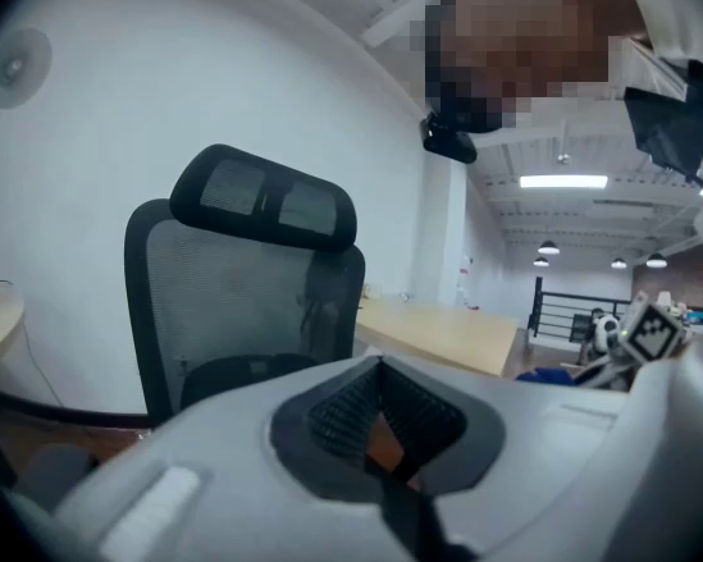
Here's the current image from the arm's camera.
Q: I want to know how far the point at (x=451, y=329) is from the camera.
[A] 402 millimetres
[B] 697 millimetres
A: [B]
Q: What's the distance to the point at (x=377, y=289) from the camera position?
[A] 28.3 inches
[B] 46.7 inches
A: [B]
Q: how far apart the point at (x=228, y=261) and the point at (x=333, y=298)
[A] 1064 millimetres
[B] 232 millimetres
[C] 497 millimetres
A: [B]
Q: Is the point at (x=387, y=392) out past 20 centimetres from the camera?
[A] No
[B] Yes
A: [A]
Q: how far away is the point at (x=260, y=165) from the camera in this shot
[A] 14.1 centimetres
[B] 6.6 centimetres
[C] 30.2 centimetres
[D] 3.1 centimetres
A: [C]
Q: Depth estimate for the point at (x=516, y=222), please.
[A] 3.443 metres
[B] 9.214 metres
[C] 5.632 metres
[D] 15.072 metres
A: [A]
